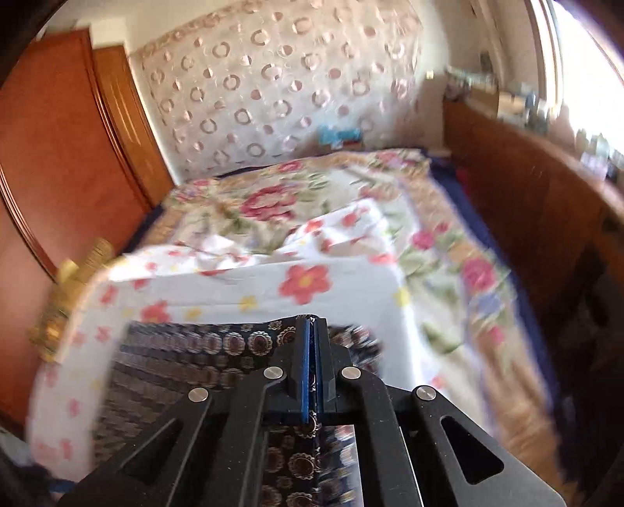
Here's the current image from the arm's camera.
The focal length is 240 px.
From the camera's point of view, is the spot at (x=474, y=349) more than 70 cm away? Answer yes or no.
no
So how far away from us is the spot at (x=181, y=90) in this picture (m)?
1.319 m.
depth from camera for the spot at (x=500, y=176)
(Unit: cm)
Depth: 90.4 cm.
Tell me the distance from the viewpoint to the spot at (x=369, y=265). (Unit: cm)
I'd estimate 21.8 cm.
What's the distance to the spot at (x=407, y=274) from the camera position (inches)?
20.8 in or so.
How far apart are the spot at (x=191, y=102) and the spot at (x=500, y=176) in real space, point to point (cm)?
Straight line: 217.6 cm.
